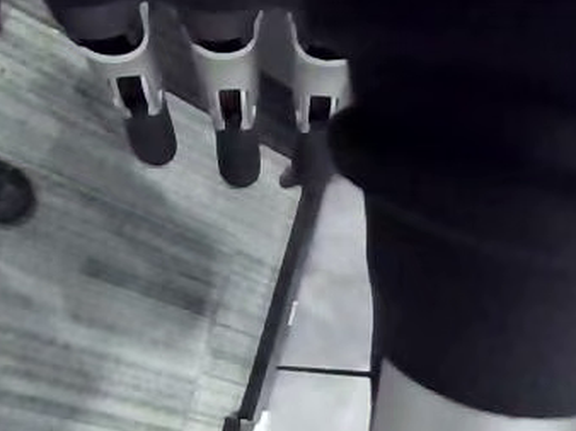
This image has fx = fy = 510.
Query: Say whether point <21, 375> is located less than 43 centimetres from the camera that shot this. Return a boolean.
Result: false
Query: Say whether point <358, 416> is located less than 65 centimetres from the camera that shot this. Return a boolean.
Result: true
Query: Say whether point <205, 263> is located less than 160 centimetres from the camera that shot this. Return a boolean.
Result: true
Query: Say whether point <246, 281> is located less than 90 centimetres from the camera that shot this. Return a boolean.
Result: true
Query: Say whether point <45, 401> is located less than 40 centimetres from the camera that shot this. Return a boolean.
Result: false
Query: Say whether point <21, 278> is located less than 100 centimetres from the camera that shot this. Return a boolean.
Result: true
